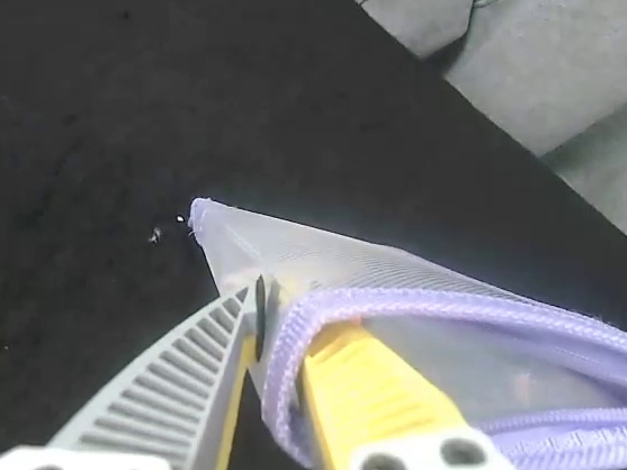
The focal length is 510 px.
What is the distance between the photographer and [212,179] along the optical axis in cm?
32.2

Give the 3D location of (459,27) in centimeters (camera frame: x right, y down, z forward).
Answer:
(12.9, -18.3, 44.3)

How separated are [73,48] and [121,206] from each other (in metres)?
0.117

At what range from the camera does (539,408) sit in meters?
0.143

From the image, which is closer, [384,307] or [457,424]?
[457,424]

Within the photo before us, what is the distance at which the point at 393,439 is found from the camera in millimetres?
85

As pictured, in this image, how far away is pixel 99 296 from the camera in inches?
10.86

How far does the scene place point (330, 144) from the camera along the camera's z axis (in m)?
0.360

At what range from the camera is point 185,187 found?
0.314 metres

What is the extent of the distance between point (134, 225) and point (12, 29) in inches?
6.06

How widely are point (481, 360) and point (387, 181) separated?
0.732ft

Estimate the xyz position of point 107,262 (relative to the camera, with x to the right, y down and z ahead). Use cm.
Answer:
(-11.3, 1.5, 28.4)

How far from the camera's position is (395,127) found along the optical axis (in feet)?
1.260

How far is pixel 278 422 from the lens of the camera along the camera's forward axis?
0.114 meters

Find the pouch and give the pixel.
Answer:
(456, 295)

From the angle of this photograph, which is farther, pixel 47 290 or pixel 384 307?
pixel 47 290

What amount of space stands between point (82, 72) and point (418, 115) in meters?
0.239

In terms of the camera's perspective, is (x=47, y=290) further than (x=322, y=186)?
No
